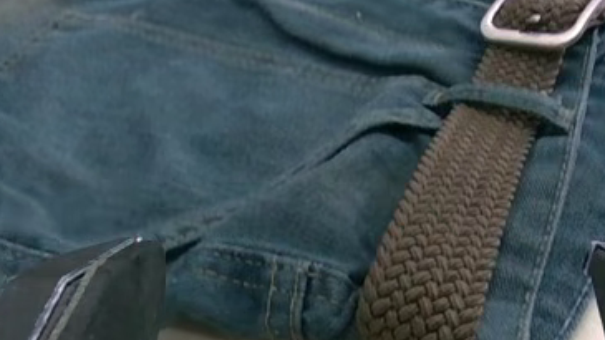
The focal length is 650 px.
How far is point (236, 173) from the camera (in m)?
0.226
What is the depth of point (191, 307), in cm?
17.7
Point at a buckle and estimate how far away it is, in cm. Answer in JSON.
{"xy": [532, 38], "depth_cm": 24.4}
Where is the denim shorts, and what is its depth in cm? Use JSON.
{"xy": [57, 58], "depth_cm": 28.3}
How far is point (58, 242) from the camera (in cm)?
20.9
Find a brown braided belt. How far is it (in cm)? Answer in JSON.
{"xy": [426, 286], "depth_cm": 16.6}
